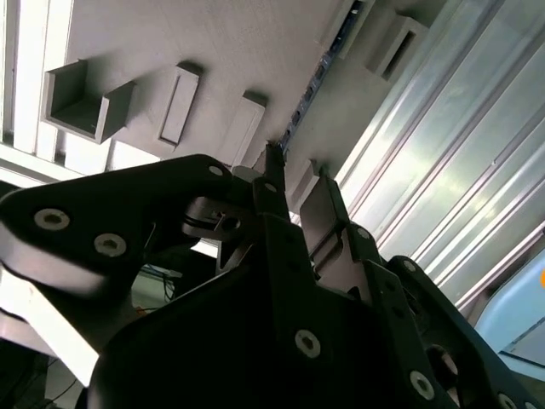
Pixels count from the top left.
Prompt: How far off is the spot at [262, 200] from the spot at [253, 175], in inches? Answer in JSON.
Response: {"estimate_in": 0.8}

Prompt: Give me the direct distance from the spot at [86, 108] to the spot at [481, 201]. Report lengths in inches. Answer in JSON.
Response: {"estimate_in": 12.3}

Prompt: What's the distance from my viewpoint to the spot at [262, 200], in inches? Answer in JSON.
Response: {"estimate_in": 4.4}

Prompt: how much further is the spot at [481, 201] than the spot at [16, 315] from the cam
Report lengths in inches. Answer in JSON.
Response: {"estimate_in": 7.9}

Prompt: So how far away from us is the spot at [253, 175] in this picture, in inches? Answer in JSON.
Response: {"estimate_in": 5.1}

Prompt: Say the depth of the spot at [86, 108]. Report lengths in inches. Answer in JSON.
Response: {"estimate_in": 9.2}

Prompt: Depth to the spot at [16, 317], please. Report lengths in inches. Answer in JSON.
Response: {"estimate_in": 3.1}

Prompt: How far off is the spot at [487, 316] from whoever took this picture, in inches? Answer in JSON.
Response: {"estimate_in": 12.1}

